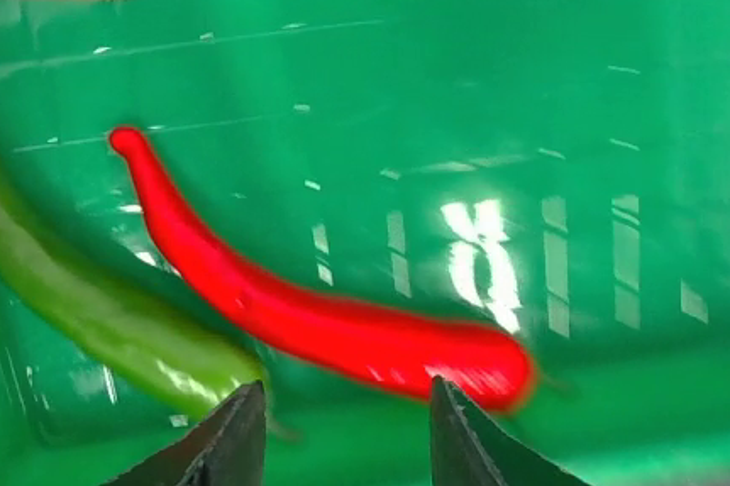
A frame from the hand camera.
How far sideways must you move the gripper to be aligned with the long green pepper @ (56, 271)? (in centimetres) Roughly is fine. Answer in JSON. Positive means right. -> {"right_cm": -9}
Is the green tray @ (649, 75) positioned less than 40 cm from the arm's fingertips? Answer in JSON. -> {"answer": true}
Compute the depth of the long green pepper @ (56, 271) in camera coordinates. (in centimetres) Roughly is fine. Answer in JSON. -> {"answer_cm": 21}
The distance from the gripper fingertips to the red chili @ (327, 315) is what? (in centimetres) Roughly is fine. Answer in JSON. -> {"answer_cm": 7}
